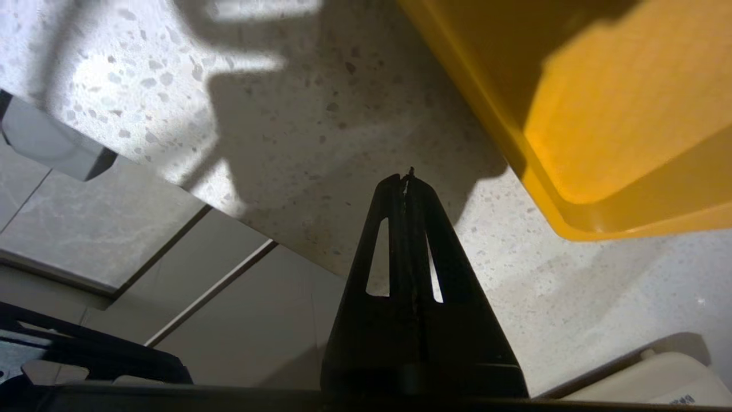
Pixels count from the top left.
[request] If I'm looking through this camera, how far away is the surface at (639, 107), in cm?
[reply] Around 13.6 cm.
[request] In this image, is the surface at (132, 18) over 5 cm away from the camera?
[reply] Yes.
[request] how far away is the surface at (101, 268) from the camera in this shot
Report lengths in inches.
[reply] Around 43.8 in.
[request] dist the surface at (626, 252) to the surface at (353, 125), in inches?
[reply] Around 7.8 in.
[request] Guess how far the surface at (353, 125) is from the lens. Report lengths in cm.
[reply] Around 13.1 cm.
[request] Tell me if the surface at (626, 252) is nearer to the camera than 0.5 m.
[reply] Yes.
